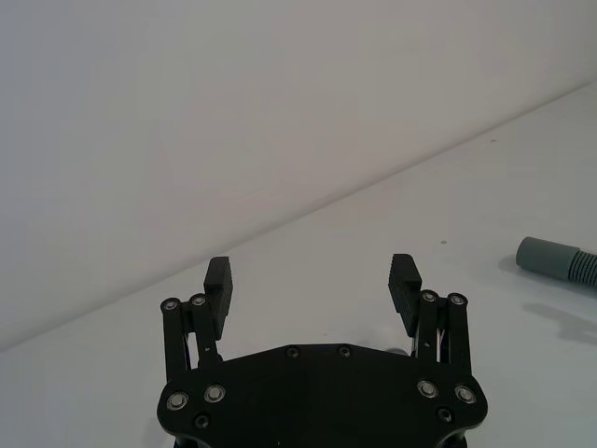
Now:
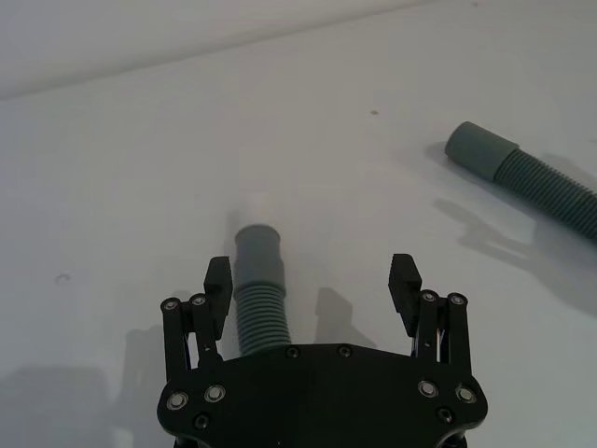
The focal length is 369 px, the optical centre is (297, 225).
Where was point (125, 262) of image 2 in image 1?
hidden
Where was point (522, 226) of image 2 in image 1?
out of view
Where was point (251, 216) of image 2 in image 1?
[382, 343]
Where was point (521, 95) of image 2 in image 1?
[562, 203]
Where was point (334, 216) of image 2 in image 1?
hidden
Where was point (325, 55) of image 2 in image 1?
[391, 205]
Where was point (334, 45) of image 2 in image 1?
[395, 196]
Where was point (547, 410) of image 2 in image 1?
out of view
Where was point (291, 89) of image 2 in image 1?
[376, 237]
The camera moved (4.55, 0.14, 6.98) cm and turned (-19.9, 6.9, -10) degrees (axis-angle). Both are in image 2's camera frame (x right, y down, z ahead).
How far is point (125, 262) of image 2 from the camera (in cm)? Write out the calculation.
Same point in image 1: hidden, so can't triangulate
Estimated depth ≈ 18.3 cm
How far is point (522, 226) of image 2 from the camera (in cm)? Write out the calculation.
Same point in image 1: out of view, so can't triangulate
Estimated depth ≈ 22.2 cm
